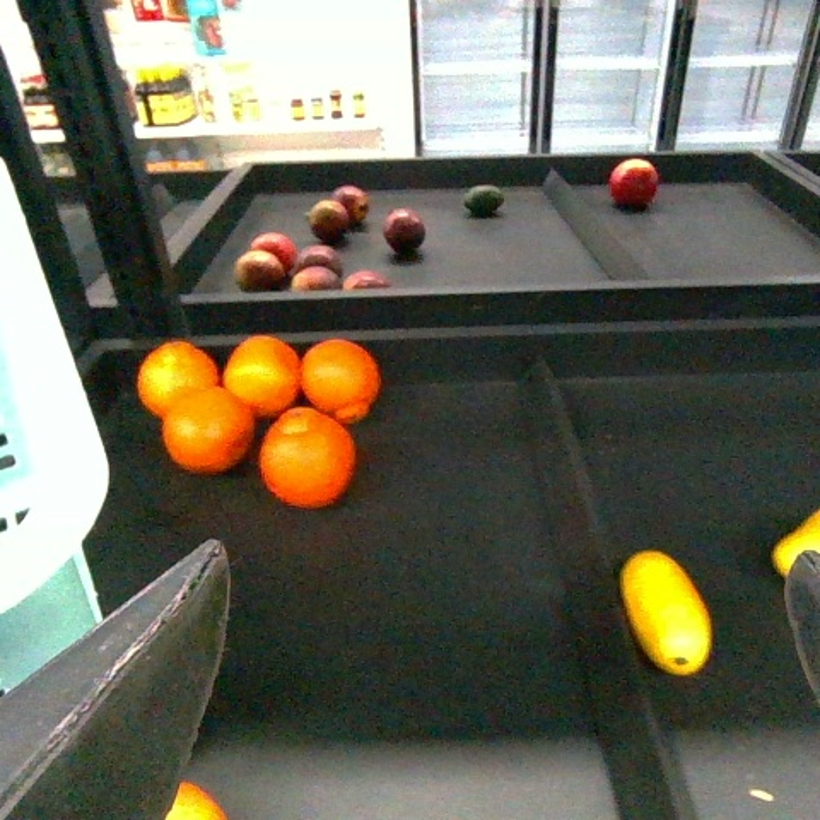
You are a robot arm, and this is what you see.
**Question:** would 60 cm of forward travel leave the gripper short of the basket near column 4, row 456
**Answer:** No.

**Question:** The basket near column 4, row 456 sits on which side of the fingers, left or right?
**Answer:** Left.

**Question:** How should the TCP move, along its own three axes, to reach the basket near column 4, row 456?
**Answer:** Left 29.8 cm / down 17.0 cm / forward 28.7 cm.

